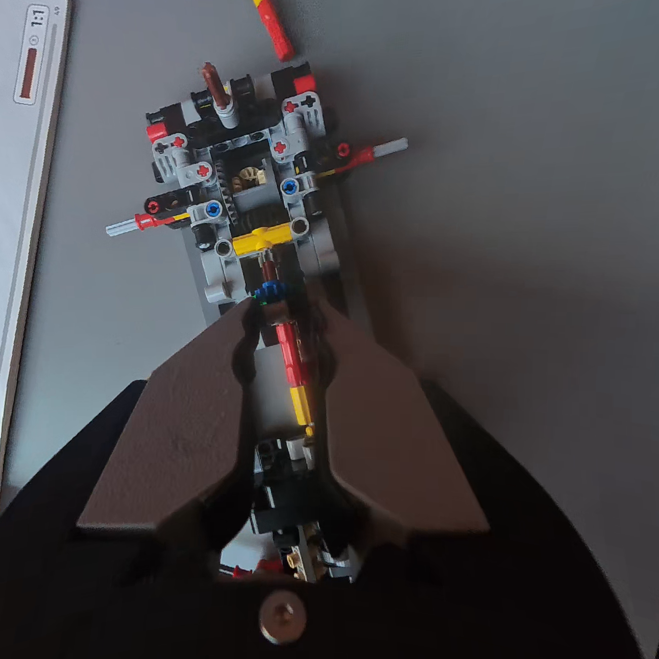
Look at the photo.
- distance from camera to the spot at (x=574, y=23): 7.4 inches
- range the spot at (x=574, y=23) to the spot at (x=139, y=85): 7.7 inches
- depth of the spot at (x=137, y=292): 7.2 inches
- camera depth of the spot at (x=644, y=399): 7.4 inches
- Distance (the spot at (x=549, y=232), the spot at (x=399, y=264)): 2.6 inches
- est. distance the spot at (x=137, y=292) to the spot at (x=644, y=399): 9.2 inches
